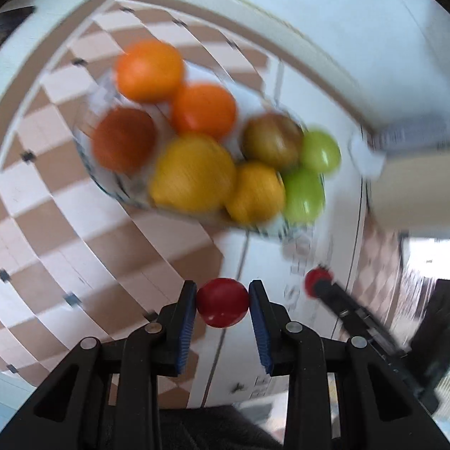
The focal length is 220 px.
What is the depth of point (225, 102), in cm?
16.8
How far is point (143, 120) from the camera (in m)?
0.146
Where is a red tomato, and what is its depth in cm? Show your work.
Position in the image: (222, 301)
Opposite edges: (201, 316), (245, 287)
Size in pixels = √((245 - 201)² + (316 - 287)²) = 53 px
Real size ≈ 2.8 cm
Distance = focal length · real size / size in pixels = 220 · 2.8 / 53 = 11.6 cm
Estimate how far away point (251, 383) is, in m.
0.255
